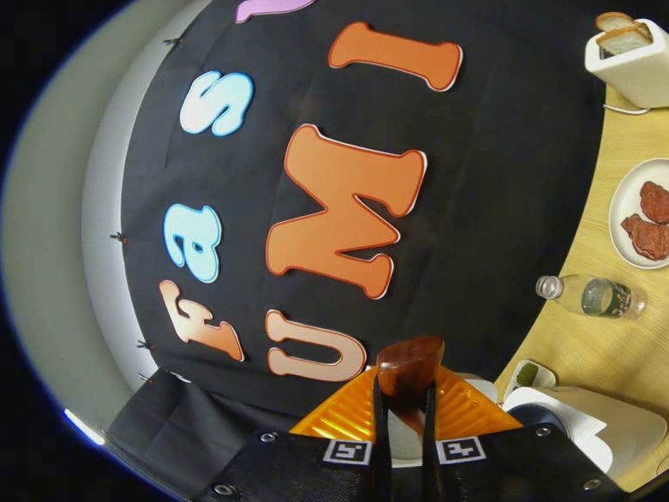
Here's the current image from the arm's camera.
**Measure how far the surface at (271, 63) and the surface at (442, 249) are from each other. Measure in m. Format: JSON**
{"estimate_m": 0.663}

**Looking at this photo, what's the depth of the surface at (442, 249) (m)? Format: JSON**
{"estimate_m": 0.573}

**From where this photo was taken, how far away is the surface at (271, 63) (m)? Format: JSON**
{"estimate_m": 0.510}

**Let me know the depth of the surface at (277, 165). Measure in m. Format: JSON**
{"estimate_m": 0.587}

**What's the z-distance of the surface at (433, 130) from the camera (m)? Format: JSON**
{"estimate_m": 0.495}

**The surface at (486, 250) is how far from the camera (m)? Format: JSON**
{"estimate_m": 0.552}

